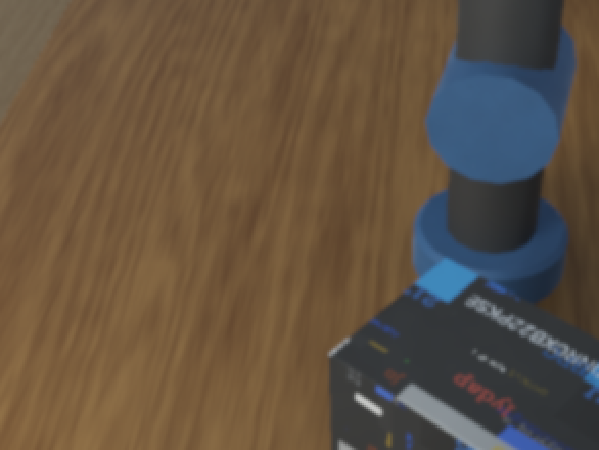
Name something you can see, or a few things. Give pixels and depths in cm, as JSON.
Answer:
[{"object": "box", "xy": [497, 428], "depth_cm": 55.4}]

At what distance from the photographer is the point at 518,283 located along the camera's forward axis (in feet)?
2.372

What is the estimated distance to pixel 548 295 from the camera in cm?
75.2

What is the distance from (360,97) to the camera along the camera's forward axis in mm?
938

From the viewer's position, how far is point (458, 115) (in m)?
0.658
